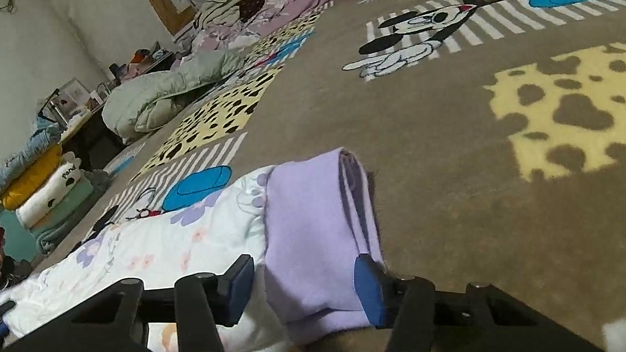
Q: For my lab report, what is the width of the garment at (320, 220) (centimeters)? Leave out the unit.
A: 5.8
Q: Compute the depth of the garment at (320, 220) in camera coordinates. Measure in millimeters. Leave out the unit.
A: 173
